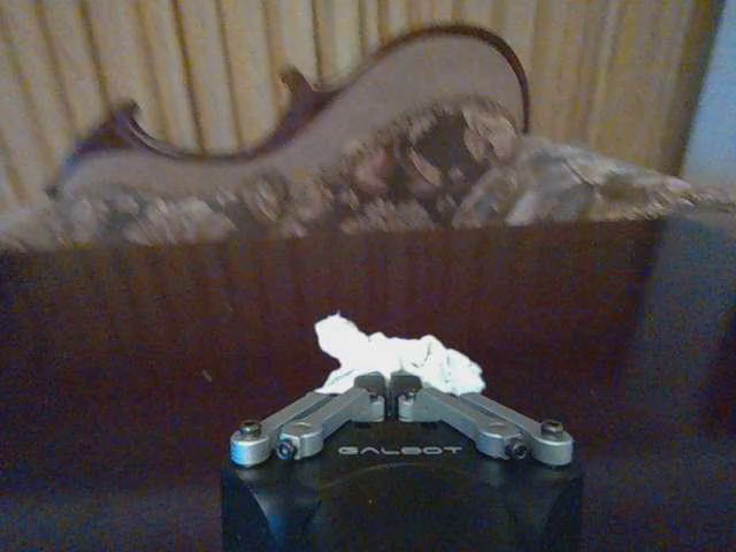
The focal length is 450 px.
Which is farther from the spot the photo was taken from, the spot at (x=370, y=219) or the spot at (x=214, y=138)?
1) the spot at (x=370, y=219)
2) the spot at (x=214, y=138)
2
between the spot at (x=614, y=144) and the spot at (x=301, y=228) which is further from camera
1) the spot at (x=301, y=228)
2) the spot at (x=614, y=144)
2
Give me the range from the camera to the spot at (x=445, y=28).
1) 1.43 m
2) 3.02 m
1
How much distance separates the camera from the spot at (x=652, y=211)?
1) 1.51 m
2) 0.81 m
2
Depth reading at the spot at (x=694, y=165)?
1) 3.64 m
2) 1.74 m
2
